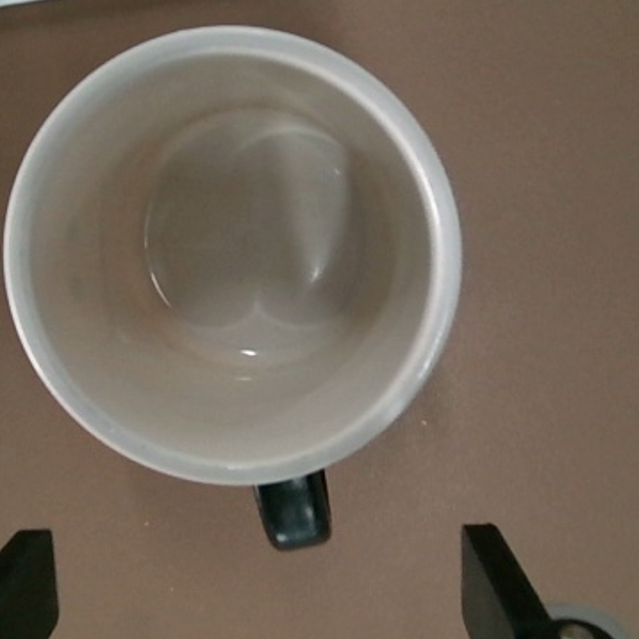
Operator: Do you know how wide the cup seen at (232, 229) is?
Robot: 0.095 meters
